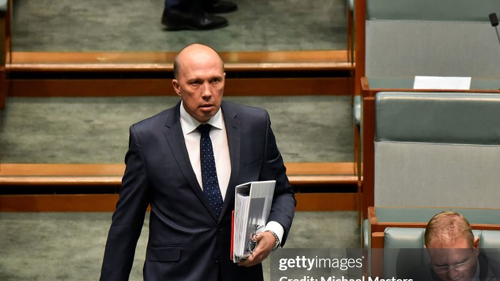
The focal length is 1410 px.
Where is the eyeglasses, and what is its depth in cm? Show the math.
Location: (453, 266)
Endpoints: (433, 269), (472, 261)
Apparent span = √((472 − 433)² + (269 − 261)²) = 40 px
Actual span ≈ 11.8 cm
Depth = focal length × actual span ÷ apparent span = 1410 × 11.8 ÷ 40 = 415.9 cm
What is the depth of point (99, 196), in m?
5.866
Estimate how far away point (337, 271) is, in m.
4.539
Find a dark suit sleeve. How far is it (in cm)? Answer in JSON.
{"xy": [125, 224], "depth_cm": 414.2}
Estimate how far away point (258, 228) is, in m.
4.063
